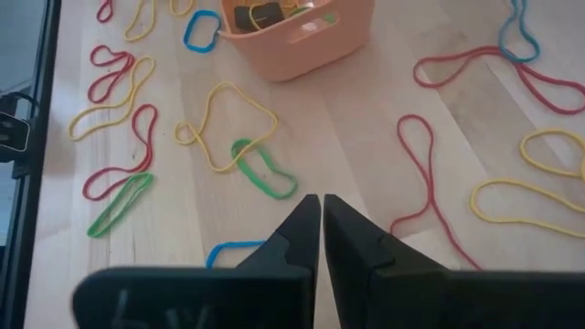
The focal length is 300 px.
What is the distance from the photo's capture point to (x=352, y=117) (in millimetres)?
267

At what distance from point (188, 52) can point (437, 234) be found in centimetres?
32.4

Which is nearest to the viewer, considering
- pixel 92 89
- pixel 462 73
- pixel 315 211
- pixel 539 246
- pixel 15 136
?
pixel 315 211

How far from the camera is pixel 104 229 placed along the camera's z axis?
28.7 cm

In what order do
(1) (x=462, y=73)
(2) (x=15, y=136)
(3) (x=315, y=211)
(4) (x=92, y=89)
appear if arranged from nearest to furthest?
1. (3) (x=315, y=211)
2. (1) (x=462, y=73)
3. (2) (x=15, y=136)
4. (4) (x=92, y=89)

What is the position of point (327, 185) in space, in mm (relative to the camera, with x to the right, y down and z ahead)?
(30, 19, 248)

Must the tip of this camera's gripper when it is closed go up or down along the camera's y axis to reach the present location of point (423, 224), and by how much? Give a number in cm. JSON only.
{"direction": "down", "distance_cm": 2.6}

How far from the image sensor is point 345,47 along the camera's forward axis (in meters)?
0.274

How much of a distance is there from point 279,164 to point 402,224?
11.3 centimetres

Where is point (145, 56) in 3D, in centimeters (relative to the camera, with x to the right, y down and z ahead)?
(-18.2, -13.4, 36.9)

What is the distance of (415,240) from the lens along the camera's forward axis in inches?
8.50

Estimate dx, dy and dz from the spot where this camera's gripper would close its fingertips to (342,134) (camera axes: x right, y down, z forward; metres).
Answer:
(0.034, -0.044, 0.154)

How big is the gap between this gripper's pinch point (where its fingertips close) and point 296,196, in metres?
0.142

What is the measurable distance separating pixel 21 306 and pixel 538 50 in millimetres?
516

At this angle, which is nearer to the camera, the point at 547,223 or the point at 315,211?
the point at 315,211

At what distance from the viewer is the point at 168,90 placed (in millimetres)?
338

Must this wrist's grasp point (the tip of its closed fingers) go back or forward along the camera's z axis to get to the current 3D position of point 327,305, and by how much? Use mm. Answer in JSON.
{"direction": "forward", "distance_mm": 104}

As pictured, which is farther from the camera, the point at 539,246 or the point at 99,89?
the point at 99,89

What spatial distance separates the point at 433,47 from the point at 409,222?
0.166 meters

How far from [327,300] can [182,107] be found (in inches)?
9.48

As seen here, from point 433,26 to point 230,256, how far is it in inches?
11.06

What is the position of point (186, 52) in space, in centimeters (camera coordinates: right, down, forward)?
(-12.6, -13.3, 35.4)

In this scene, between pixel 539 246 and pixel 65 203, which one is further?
pixel 65 203

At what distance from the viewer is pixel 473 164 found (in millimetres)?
226

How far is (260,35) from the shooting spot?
0.743ft

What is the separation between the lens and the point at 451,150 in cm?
23.4

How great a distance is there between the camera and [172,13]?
0.390 meters
